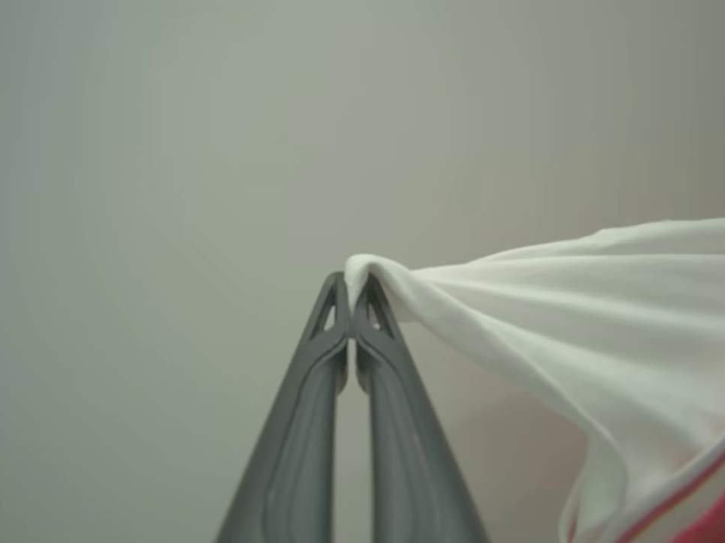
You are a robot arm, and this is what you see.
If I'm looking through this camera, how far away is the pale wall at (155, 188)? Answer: 36.6 cm.
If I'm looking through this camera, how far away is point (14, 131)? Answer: 34.5 cm.
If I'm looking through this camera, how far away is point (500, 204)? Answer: 41.6 cm.
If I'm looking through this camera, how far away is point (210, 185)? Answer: 37.1 cm.
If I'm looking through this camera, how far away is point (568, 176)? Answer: 42.5 cm.
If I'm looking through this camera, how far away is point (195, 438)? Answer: 42.0 cm.
